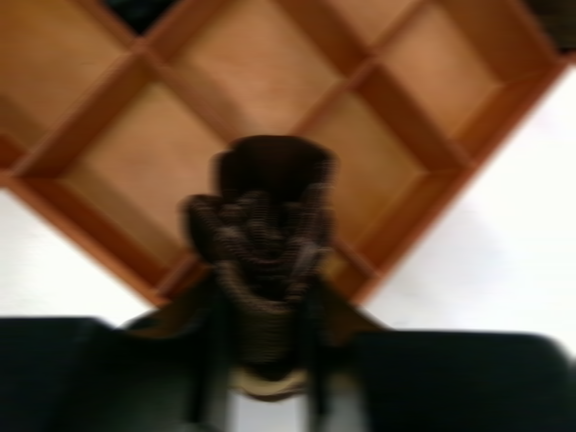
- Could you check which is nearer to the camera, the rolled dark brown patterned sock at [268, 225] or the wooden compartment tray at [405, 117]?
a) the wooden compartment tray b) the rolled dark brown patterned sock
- b
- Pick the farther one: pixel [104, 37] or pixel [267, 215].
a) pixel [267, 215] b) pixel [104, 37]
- b
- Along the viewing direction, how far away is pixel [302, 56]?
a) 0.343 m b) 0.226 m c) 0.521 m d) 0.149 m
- b
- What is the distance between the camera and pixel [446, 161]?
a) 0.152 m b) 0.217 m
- b
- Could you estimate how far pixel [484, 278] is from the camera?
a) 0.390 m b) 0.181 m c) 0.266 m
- c
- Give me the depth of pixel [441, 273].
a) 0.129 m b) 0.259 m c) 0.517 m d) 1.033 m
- b
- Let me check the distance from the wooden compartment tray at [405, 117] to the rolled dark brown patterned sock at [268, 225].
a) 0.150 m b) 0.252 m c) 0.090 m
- a
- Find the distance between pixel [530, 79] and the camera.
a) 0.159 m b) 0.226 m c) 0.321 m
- b
